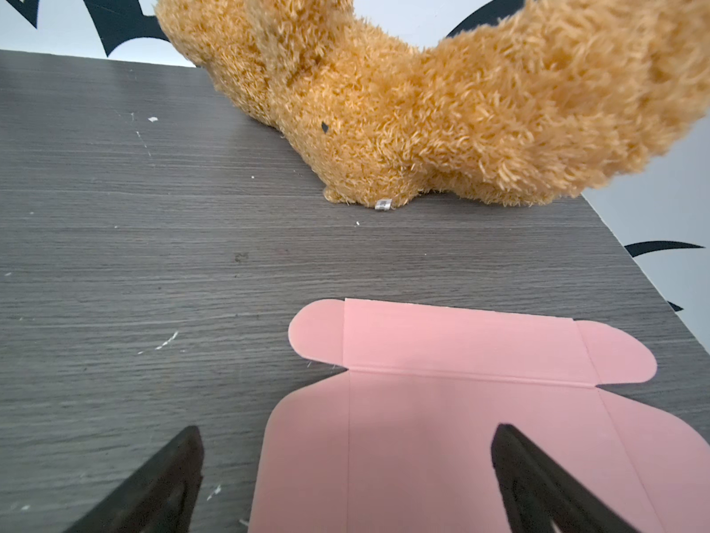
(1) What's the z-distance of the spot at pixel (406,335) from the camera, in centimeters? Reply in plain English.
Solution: About 16.9 centimetres from the camera.
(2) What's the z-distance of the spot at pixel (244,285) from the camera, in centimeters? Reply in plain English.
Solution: About 18.0 centimetres from the camera.
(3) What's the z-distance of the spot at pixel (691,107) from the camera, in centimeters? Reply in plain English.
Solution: About 9.3 centimetres from the camera.
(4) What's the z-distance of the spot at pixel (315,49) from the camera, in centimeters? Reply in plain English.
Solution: About 16.0 centimetres from the camera.
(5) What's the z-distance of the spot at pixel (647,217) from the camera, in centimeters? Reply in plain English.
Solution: About 28.5 centimetres from the camera.
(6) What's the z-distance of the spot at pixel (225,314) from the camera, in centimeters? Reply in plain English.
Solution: About 16.7 centimetres from the camera.
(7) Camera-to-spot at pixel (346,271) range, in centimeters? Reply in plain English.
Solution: 19.6 centimetres, roughly.
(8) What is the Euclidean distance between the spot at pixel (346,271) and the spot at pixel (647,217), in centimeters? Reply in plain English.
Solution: I get 29.8 centimetres.
